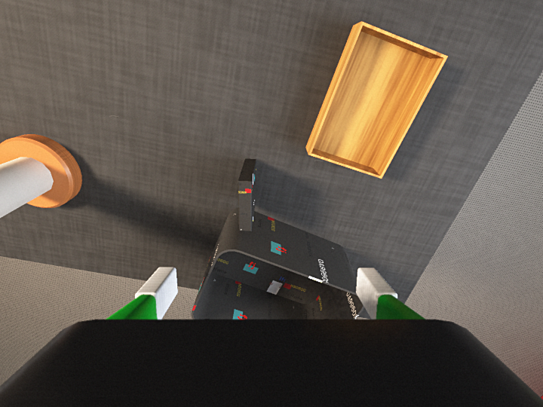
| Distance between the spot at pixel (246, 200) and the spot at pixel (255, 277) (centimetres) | 18 |
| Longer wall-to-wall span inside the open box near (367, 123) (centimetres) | 12 |
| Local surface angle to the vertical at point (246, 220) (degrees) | 90 |
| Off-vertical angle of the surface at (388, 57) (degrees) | 90 |
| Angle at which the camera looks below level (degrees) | 63 |
